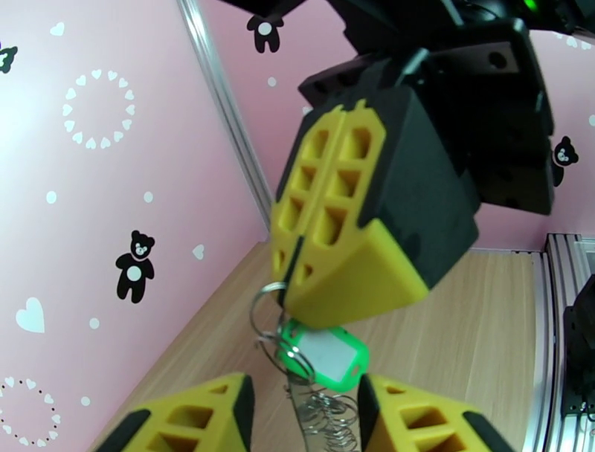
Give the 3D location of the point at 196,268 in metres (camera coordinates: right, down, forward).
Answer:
(-0.256, 0.082, 0.709)

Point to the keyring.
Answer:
(256,302)

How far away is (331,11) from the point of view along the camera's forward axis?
49.5 centimetres

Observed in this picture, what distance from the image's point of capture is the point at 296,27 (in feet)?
1.807

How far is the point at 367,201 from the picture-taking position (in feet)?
0.238

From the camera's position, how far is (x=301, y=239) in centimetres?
9.1

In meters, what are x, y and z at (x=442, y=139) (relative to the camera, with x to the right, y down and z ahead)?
(0.042, -0.029, 0.085)

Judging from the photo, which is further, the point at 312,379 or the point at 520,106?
the point at 312,379

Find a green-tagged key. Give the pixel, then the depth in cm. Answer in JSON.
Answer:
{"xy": [326, 357], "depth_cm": 10.0}

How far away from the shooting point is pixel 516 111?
0.228ft

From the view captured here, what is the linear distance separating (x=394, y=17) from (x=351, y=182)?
2.45 inches

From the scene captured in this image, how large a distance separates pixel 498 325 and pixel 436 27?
0.479 m

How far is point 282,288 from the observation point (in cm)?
9.1

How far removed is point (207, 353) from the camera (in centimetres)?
57.3

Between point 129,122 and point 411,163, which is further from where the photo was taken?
point 129,122

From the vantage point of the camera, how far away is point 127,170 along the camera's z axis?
55.5 cm

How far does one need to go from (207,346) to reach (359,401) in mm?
588

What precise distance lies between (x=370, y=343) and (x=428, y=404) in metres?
0.441

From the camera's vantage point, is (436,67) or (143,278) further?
(143,278)
